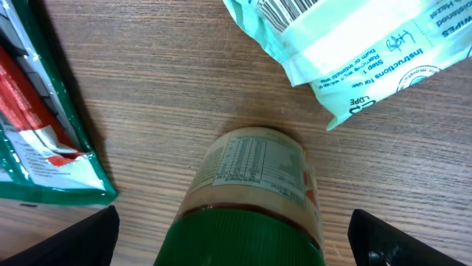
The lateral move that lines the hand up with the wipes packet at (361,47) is 4 centimetres to the right.
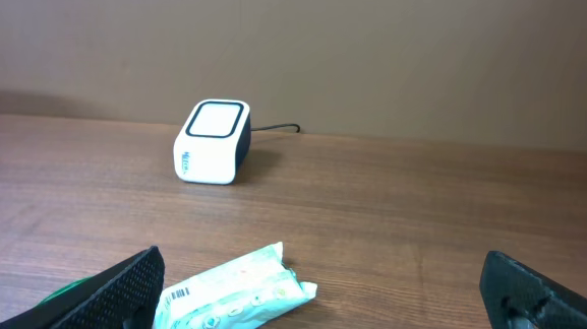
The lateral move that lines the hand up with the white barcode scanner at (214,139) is 15 centimetres to the left.
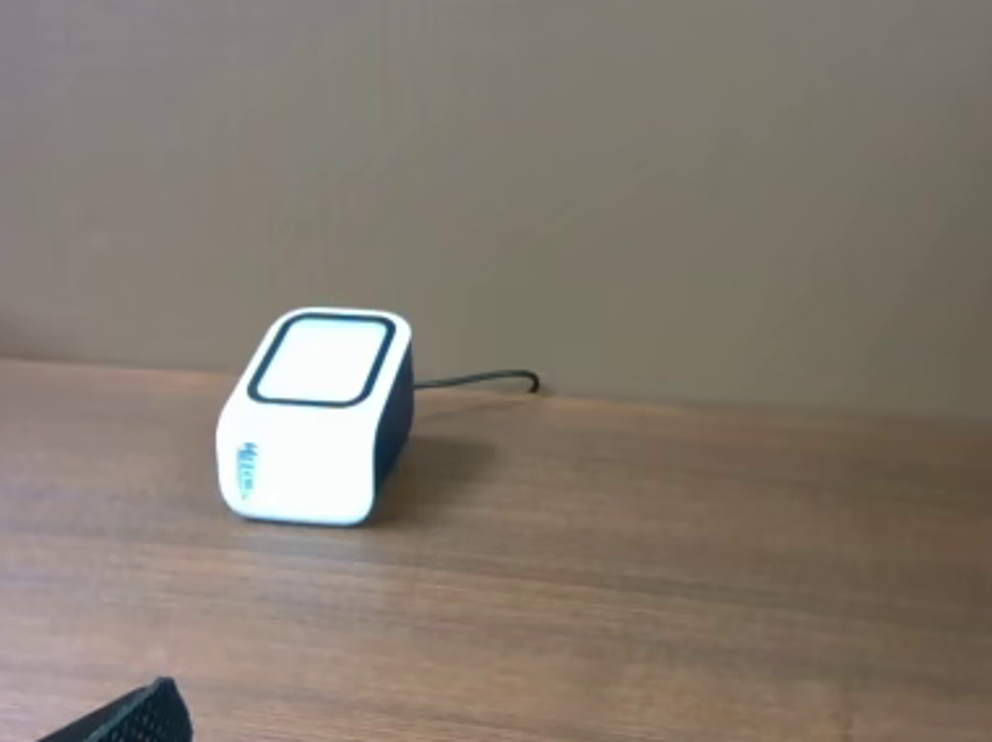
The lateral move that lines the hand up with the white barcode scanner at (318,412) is 15 centimetres to the left.
